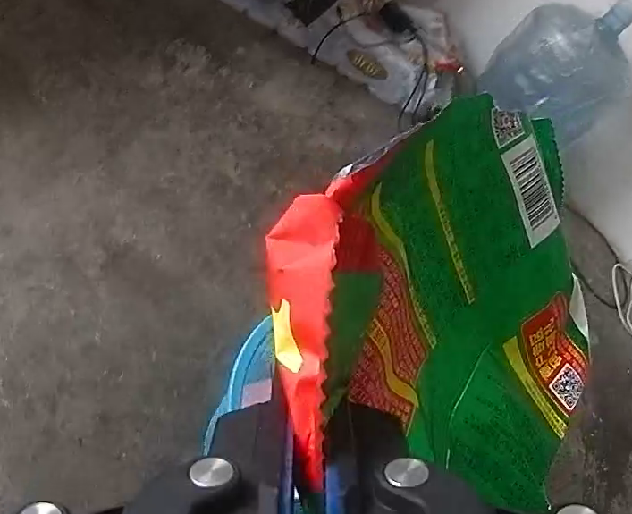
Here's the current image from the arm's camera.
- does the concrete floor at <58, 201> sit closer to the lens than the spot at pixel <306, 20> does
Write 1 for yes and 0 for no.
= 1
- Depth estimate for the spot at pixel <78, 163>, please. Report lengths in centimeters. Digits only.
= 72.7
- is the spot at pixel <149, 414> more distant from the lens than the spot at pixel <325, 6>
Write 1 for yes and 0 for no.
= 0
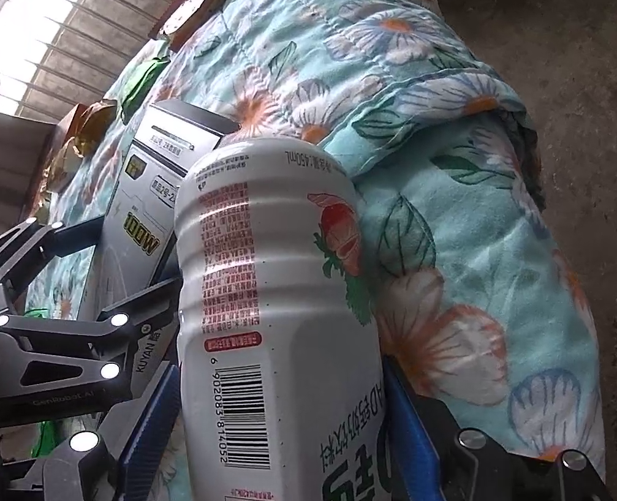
- does the spot at pixel <208, 179> sit closer to the lens than the spot at pixel <414, 467> does
Write 1 for yes and 0 for no.
= 0
- Depth estimate for the white strawberry milk bottle at <273, 335>, please. Report lengths in centimeters. Digits only.
= 8.7
- is the spot at pixel <549, 359> more distant from the lens than the spot at pixel <446, 284>
Write 1 for yes and 0 for no.
= 0
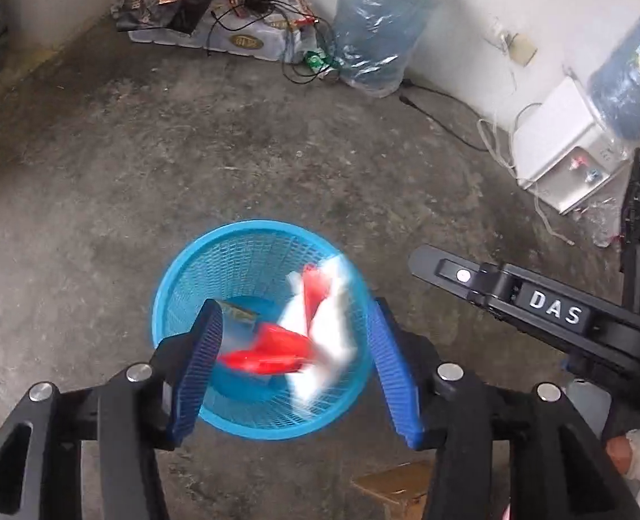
- does the spot at pixel <175, 293> sit closer to the lens than the white dispenser at <561, 145> does
Write 1 for yes and 0 for no.
= 1
- Depth estimate for the cardboard box at <402, 490>, please. Report lengths in centimeters. Digits only.
= 41.3
- is the spot at pixel <464, 141> more distant from the lens than the spot at pixel <87, 122>
Write 1 for yes and 0 for no.
= 1
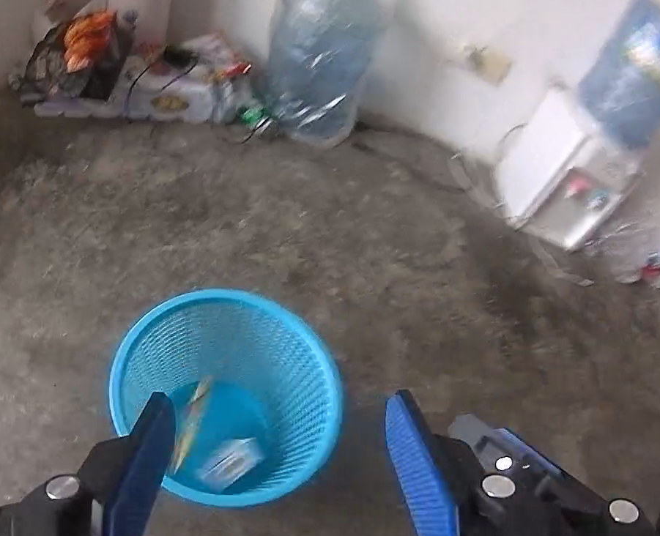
- does the small pale packet at <233, 463> sit closer to the lens than the spot at pixel <79, 100> does
Write 1 for yes and 0 for no.
= 1
- Depth estimate for the yellow-green wrapper at <194, 419>, please. Report lengths in centimeters. Digits only.
= 60.3
- is the spot at pixel <237, 145> more distant from the lens than the spot at pixel <36, 398>
Write 1 for yes and 0 for no.
= 1
